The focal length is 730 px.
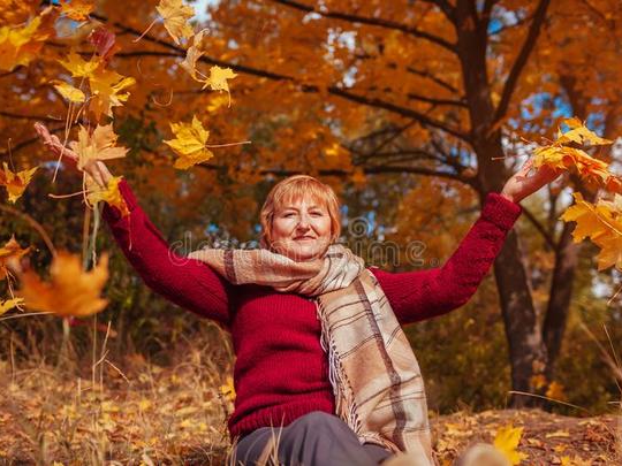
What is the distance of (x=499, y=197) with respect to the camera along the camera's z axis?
2.23m

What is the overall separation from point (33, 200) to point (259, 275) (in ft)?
16.3

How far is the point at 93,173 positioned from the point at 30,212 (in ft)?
17.1

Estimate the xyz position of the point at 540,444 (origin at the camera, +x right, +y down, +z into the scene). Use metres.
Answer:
(0.90, 0.83, 2.86)

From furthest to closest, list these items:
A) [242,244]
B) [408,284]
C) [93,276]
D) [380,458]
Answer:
[242,244] → [408,284] → [380,458] → [93,276]

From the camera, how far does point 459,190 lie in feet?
21.7

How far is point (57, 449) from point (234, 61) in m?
3.46

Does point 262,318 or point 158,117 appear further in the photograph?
point 158,117

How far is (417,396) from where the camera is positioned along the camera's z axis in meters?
2.19

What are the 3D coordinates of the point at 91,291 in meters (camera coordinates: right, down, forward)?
(-0.31, 0.08, 1.04)

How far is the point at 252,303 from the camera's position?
7.53 feet

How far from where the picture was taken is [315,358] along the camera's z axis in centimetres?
221

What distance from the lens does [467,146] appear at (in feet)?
24.3

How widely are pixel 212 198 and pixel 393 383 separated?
5.71 meters

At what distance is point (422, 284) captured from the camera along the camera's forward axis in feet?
7.67

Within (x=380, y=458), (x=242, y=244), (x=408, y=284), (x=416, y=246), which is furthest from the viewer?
(x=416, y=246)

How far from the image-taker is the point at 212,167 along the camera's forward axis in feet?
17.2

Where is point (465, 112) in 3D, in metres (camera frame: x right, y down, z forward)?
(1.38, -1.07, 6.48)

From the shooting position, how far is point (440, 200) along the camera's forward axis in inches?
256

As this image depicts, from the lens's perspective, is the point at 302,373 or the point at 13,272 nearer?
the point at 302,373

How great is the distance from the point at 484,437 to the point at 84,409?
6.26ft

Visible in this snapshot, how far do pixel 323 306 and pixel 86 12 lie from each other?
1.08m
